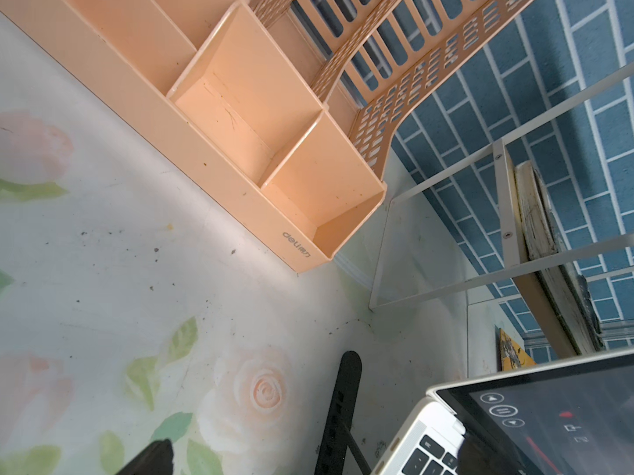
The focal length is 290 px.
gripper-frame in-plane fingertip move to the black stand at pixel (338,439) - 20 millimeters right; 155 millimeters down
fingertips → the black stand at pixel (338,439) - 190 millimeters
